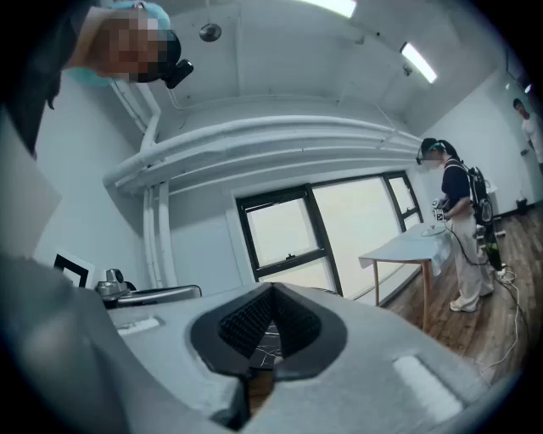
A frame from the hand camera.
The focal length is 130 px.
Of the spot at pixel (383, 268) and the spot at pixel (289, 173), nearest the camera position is the spot at pixel (289, 173).
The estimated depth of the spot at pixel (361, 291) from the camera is 1.48 meters.
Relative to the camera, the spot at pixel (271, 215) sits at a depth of 1.59 meters.
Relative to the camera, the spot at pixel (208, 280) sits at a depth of 1.04 meters.
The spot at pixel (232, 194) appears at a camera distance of 1.25 meters.
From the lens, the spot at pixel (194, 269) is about 1.05 meters away.
